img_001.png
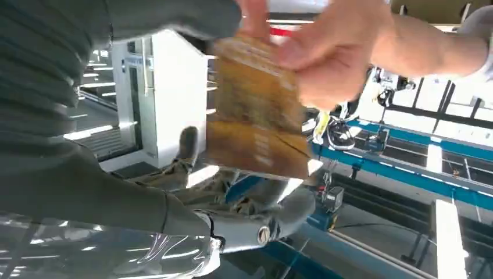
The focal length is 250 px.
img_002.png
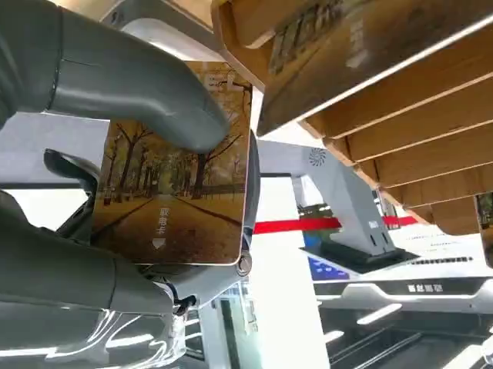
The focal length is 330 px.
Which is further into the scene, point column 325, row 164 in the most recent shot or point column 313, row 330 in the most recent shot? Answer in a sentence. That's point column 313, row 330 in the most recent shot.
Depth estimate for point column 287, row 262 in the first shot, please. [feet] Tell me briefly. 6.9 feet from the camera.
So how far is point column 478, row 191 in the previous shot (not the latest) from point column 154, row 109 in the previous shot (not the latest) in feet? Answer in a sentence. That's roughly 14.6 feet.
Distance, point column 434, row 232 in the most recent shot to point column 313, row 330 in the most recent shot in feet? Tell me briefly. Looks like 14.8 feet.
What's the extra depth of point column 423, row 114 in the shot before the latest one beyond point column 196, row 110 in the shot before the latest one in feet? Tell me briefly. Approximately 9.5 feet.
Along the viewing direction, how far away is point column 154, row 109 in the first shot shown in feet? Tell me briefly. Looks like 10.8 feet.
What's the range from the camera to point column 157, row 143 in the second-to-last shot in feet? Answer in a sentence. That's 11.4 feet.
